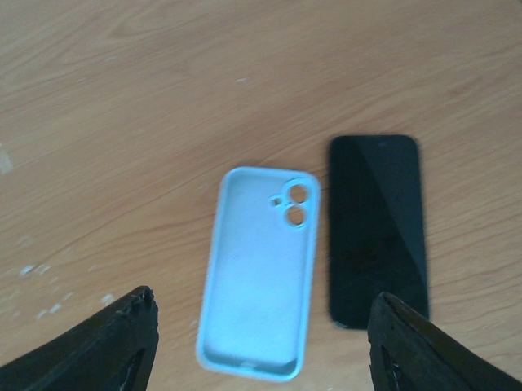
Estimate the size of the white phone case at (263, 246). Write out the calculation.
Actual size ≈ 15.6 cm
Edges: (247, 375), (273, 168)
Apparent size = √((273 − 247)² + (375 − 168)²) = 209 px
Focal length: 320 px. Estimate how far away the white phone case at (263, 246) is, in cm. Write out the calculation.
Distance from the camera = focal length × actual size / apparent size = 320 × 15.6 / 209 = 23.9 cm
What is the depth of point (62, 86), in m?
0.306
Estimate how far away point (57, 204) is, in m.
0.279
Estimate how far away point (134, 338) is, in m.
0.079
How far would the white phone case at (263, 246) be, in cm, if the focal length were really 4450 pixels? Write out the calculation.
Distance from the camera = focal length × actual size / apparent size = 4450 × 15.6 / 209 = 332.2 cm
